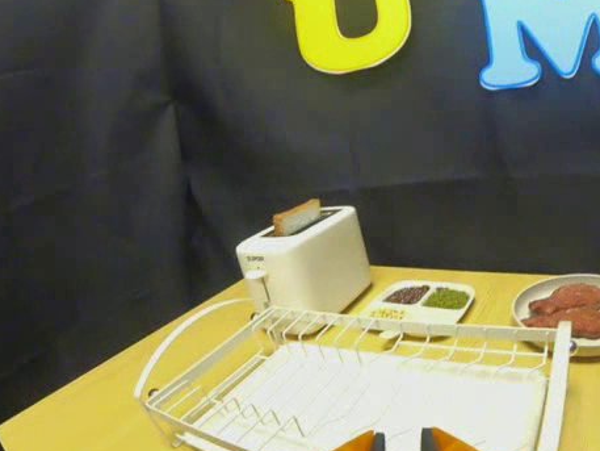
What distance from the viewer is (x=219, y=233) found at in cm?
111.4

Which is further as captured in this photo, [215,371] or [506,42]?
[506,42]

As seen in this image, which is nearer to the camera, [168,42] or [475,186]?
[475,186]

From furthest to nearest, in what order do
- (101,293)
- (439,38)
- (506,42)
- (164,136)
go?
(164,136), (101,293), (439,38), (506,42)

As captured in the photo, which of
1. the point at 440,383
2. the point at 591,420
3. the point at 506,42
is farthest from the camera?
the point at 506,42

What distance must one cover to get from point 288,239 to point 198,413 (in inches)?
11.88

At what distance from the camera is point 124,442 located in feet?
1.463

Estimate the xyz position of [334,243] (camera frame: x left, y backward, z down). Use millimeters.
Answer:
(-54, -685, 33)

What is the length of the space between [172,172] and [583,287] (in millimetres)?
975

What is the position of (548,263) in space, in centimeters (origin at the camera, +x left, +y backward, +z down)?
(-42.8, -65.7, 7.1)

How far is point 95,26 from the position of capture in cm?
87.8

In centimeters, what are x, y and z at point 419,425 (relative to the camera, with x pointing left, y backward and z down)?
(-10.6, -35.9, 21.9)

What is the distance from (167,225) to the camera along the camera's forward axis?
1092mm

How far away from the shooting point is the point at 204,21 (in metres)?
0.962

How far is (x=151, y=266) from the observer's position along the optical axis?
106.6 cm

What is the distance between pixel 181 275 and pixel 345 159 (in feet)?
1.855

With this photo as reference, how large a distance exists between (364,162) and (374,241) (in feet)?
0.618

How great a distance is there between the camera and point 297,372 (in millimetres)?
508

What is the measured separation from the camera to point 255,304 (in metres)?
0.634

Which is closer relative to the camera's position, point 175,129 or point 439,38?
point 439,38

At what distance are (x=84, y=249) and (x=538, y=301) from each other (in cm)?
95.4

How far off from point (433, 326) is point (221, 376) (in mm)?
294

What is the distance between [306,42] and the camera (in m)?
0.852
